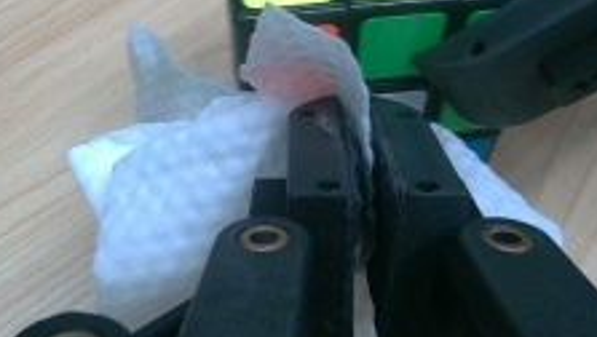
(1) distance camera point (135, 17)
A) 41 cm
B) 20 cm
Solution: B) 20 cm
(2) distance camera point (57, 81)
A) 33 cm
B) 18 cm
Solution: B) 18 cm
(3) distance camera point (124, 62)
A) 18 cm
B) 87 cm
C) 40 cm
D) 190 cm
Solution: A) 18 cm
